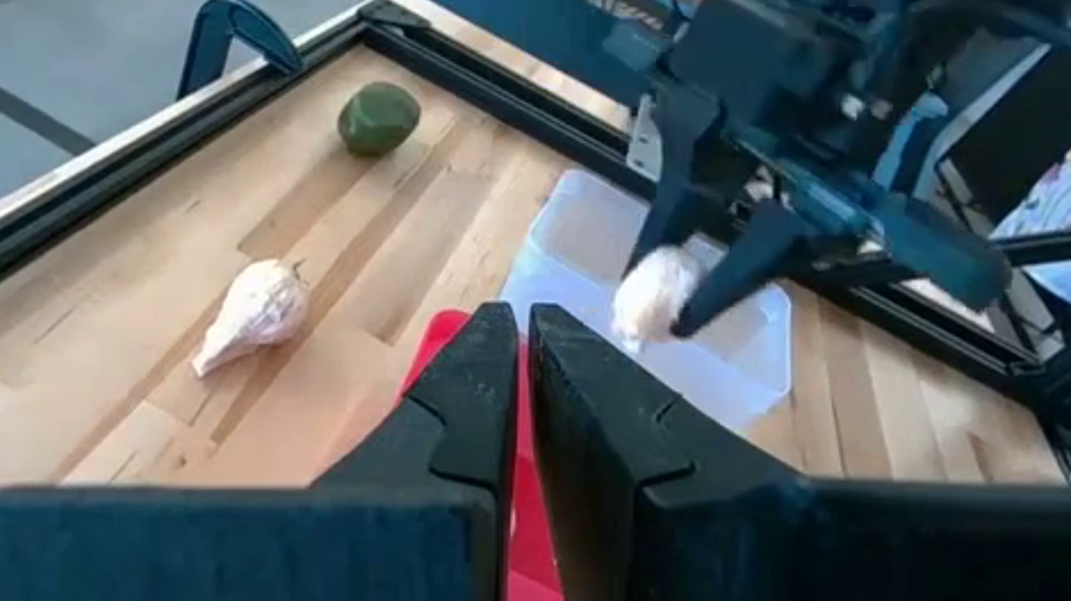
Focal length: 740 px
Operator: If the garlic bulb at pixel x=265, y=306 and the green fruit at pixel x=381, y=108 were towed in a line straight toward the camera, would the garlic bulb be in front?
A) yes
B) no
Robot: A) yes
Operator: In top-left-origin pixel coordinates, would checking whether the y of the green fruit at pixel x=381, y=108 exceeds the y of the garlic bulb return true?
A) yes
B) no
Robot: B) no
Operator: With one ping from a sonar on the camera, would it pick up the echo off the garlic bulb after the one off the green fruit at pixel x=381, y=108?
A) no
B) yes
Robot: A) no
